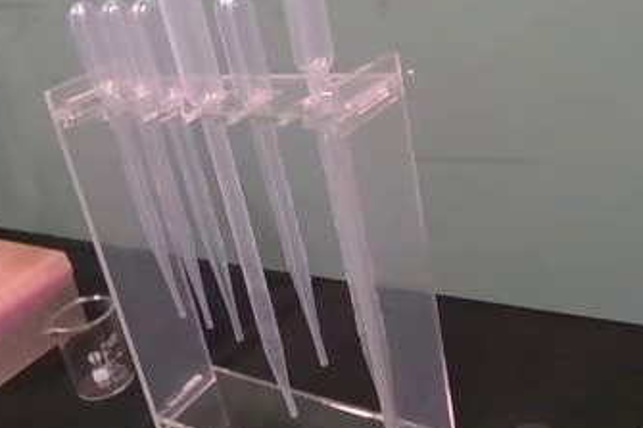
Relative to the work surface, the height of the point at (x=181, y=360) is 2.8 cm.
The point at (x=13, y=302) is 4.3 cm above the work surface.
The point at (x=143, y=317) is 6.6 cm above the work surface.
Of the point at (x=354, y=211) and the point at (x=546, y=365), the point at (x=354, y=211) is higher.
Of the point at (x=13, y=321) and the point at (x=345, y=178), the point at (x=13, y=321) is lower.
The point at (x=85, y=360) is 2.5 cm above the work surface.
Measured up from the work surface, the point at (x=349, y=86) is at 18.4 cm.
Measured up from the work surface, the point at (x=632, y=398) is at 0.0 cm.
